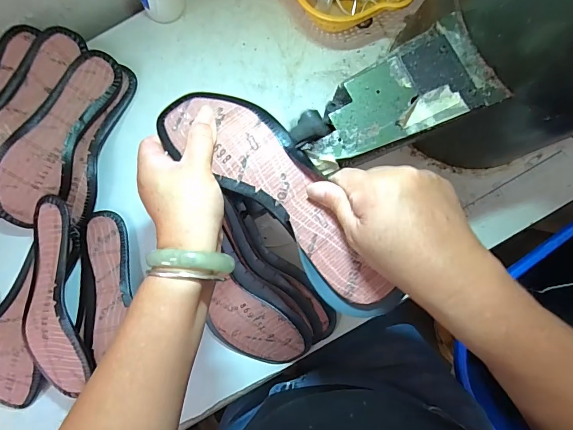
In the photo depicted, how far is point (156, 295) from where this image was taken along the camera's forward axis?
264 mm

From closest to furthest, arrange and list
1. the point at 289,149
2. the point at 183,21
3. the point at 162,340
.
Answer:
the point at 162,340, the point at 289,149, the point at 183,21

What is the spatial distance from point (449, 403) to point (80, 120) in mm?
552

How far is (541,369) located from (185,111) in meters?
0.323

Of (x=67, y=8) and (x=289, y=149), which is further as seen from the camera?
(x=67, y=8)

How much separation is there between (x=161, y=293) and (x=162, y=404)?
7.5 cm

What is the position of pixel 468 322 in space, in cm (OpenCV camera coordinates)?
(11.0, 6.5, 23.0)

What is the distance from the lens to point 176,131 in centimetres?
32.8

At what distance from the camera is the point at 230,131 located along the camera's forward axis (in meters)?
0.316

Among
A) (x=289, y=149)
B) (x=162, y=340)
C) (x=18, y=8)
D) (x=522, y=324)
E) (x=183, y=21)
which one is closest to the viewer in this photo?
(x=522, y=324)

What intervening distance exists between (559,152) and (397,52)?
315 millimetres

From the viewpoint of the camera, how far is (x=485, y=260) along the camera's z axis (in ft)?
0.786

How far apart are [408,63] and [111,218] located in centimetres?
38.8

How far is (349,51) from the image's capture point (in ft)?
1.680

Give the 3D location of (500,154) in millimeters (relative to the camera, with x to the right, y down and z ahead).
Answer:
(267, -76, 479)

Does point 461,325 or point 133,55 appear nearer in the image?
point 461,325

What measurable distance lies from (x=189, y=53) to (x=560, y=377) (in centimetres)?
51.5

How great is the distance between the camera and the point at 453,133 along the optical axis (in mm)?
497

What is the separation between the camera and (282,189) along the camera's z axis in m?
0.306

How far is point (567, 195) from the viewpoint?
1.632 feet

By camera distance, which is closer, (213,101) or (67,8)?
(213,101)

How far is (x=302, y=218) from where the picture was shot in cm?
30.2

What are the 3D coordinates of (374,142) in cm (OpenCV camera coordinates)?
(7.4, -6.1, 32.0)
